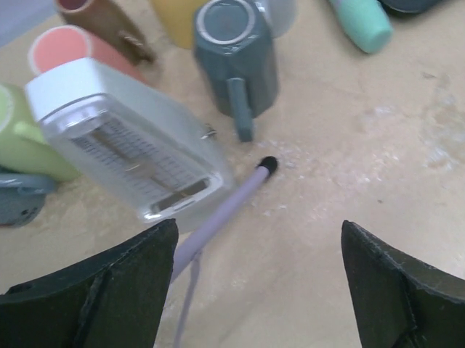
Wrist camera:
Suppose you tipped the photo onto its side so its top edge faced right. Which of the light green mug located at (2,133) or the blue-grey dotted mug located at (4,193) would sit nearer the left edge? The blue-grey dotted mug.
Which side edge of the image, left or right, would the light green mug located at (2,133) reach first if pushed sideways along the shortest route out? Left.
